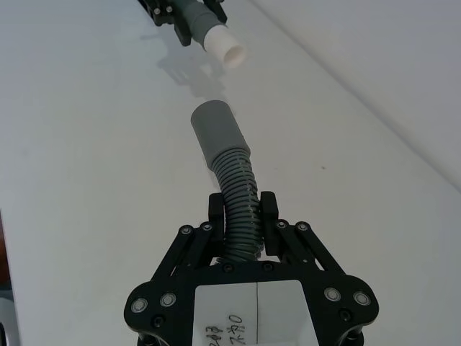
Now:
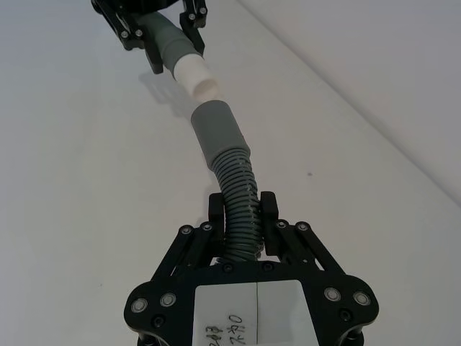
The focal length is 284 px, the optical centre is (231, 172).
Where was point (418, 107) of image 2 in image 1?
[435, 104]
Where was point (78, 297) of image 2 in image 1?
[100, 275]
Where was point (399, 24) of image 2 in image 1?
[416, 23]
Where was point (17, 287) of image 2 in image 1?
[44, 263]
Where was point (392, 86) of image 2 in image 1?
[408, 85]
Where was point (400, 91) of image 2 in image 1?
[416, 90]
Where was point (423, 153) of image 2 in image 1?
[439, 151]
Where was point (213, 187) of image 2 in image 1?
hidden
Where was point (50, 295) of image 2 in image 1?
[75, 272]
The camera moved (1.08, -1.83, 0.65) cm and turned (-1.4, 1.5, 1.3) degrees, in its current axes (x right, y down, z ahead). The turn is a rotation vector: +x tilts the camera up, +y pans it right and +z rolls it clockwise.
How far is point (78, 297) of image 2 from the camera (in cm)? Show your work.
In image 1: (100, 275)
Lens distortion: small
Corrected for the turn = (100, 275) rotated by (1.4, -1.5, -1.3) degrees = (94, 271)
Disparity in y = 271 - 297 = -26 px
Pixels from centre = 271 - 172 = 99 px
Depth = (focal length · move down - pixels from centre · move ahead) / disparity = (284 · (-1.83) - 99 · 0.65) / (-26) = (-519.72 - 64.35) / (-26) = -584.07 / (-26) = 22.5 cm
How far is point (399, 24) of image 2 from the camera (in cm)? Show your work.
In image 1: (416, 23)
Lens distortion: small
Corrected for the turn = (416, 23) rotated by (1.4, -1.5, -1.3) degrees = (404, 12)
Disparity in y = 12 - 24 = -12 px
Pixels from centre = 12 - 172 = -160 px
Depth = (focal length · move down - pixels from centre · move ahead) / disparity = (284 · (-1.83) - (-160) · 0.65) / (-12) = (-519.72 - (-104)) / (-12) = -415.72 / (-12) = 34.6 cm
